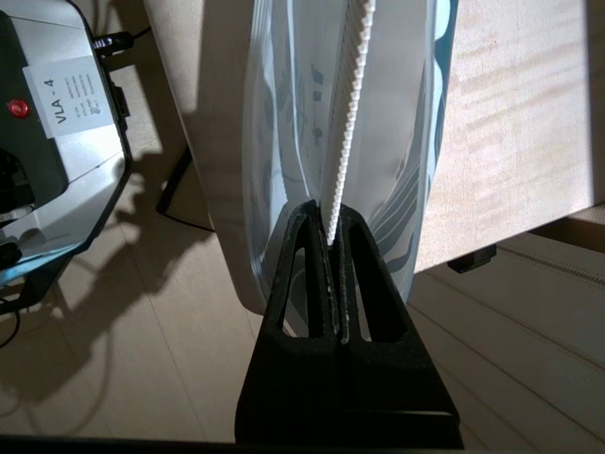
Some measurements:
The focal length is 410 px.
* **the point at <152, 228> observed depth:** 93.3 cm
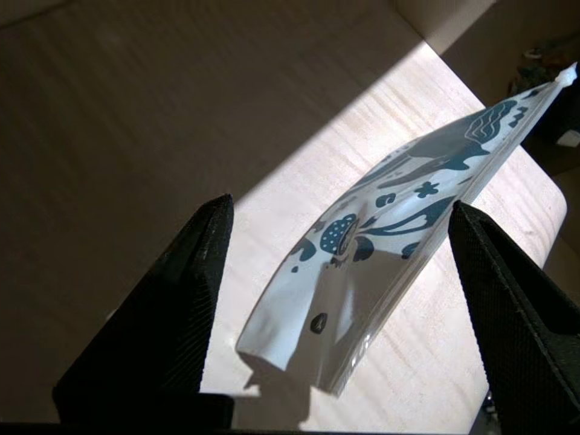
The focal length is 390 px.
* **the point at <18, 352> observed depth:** 16.3 cm
